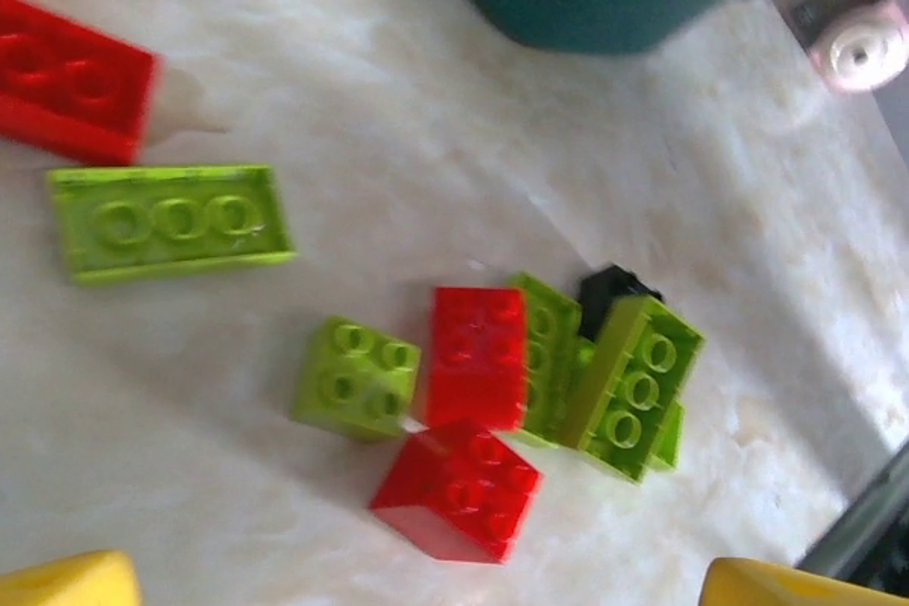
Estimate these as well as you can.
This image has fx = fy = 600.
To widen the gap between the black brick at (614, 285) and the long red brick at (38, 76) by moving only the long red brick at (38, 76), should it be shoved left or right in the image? Left.
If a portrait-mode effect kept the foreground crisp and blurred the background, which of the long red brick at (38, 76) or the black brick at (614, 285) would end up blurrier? The black brick.
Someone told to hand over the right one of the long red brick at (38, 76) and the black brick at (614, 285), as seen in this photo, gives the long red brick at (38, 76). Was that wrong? Yes.
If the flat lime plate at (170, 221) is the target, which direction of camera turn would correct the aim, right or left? Left.
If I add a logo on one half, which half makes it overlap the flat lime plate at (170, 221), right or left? Left.
